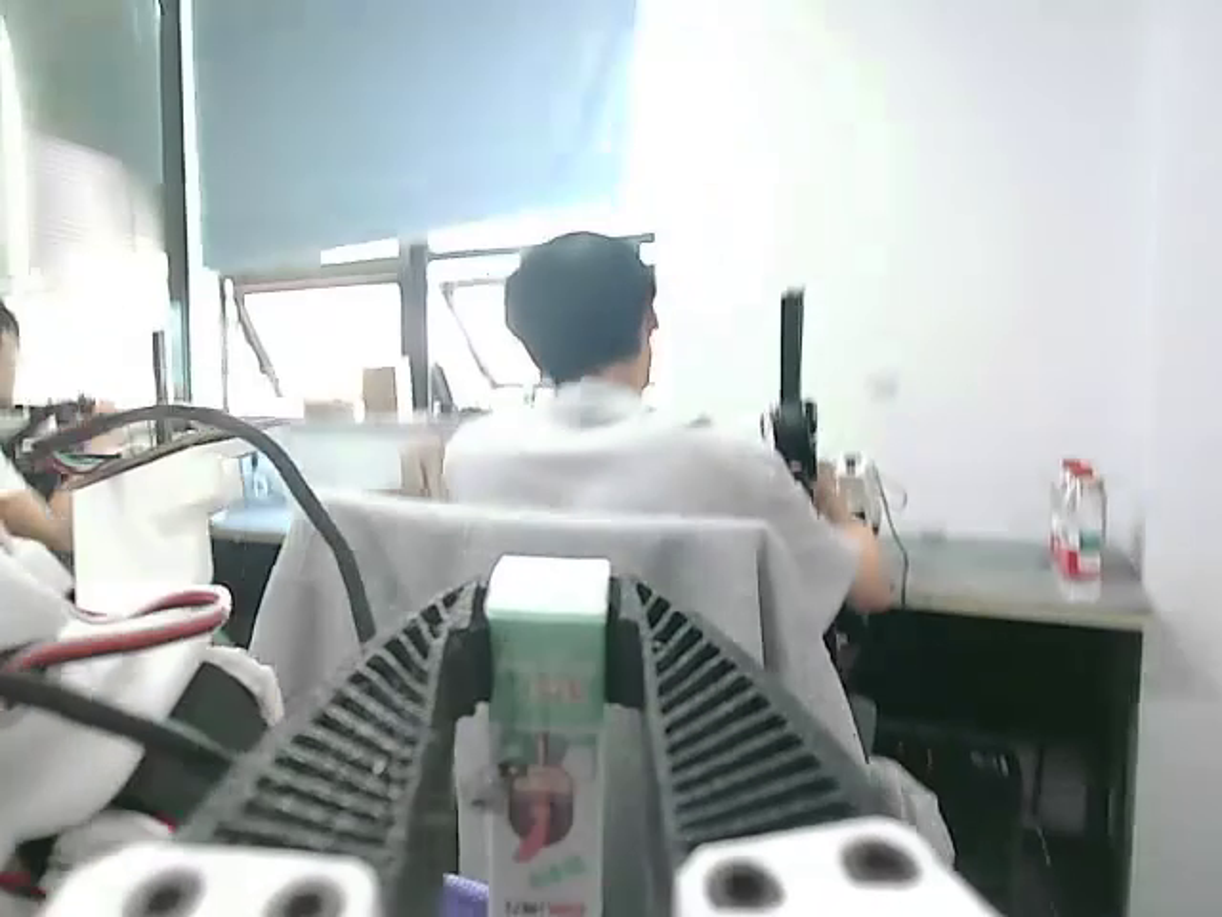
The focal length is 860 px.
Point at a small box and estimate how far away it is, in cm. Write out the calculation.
Location: (545, 734)
Opposite edges: (491, 735), (600, 738)
Apparent size = sqrt((600 - 491)^2 + (738 - 735)^2) = 109 px
Actual size ≈ 1.6 cm
Depth = focal length * actual size / apparent size = 860 * 1.6 / 109 = 12.6 cm
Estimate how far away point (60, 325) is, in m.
2.473
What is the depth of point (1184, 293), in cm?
147.7
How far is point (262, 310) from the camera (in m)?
2.609
